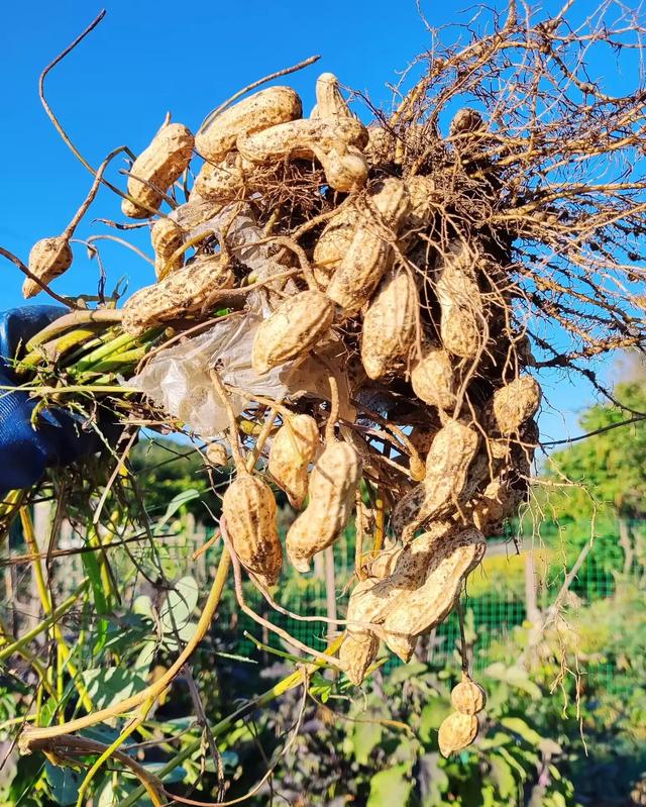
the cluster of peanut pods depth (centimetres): 36.2
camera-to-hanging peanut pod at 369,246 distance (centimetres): 35.5
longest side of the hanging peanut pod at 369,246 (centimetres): 4.2
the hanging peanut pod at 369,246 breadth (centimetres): 1.3
